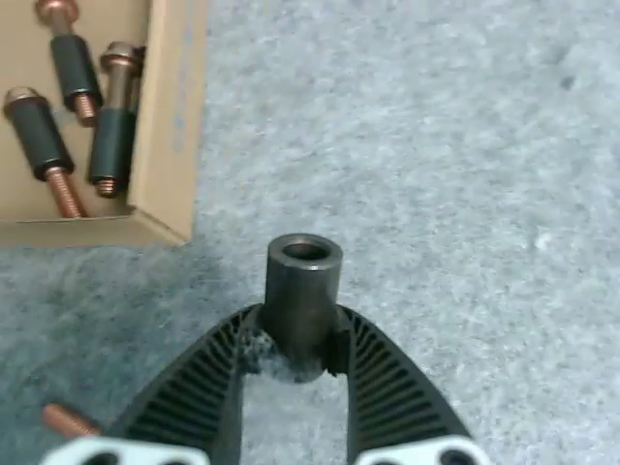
What's the distance to the point at (229, 175) from the camera position in centimeters? No need to be exact.

21

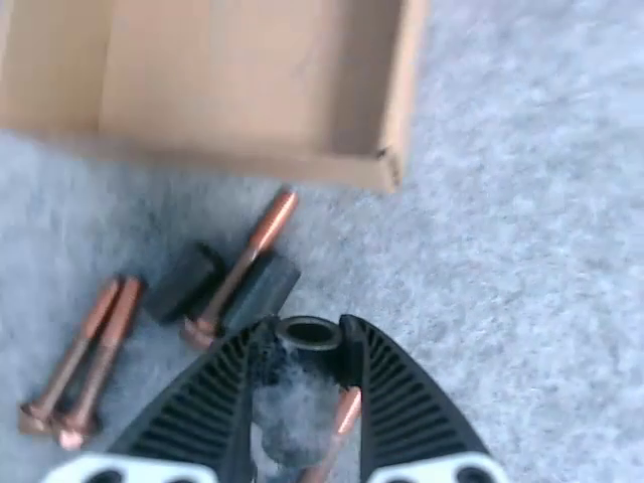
What's the distance to the single bolt at (247, 264) from the camera position in centimeters? No need to be exact.

19

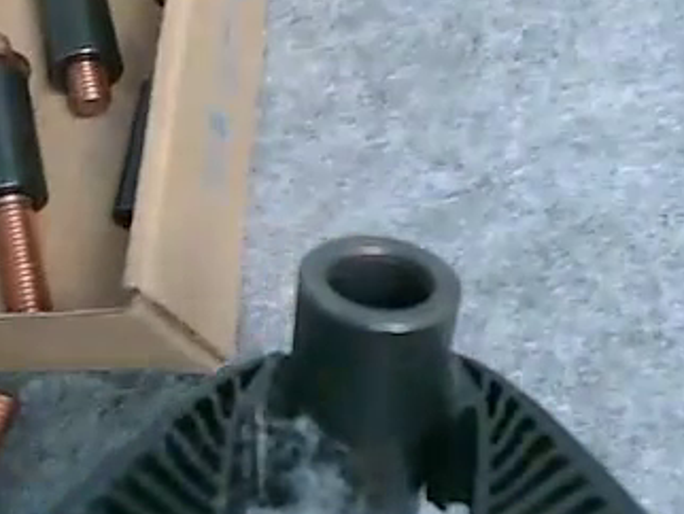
What's the distance to the cardboard box at (207, 71) from the camera position in centimeters? No need to be exact.

20

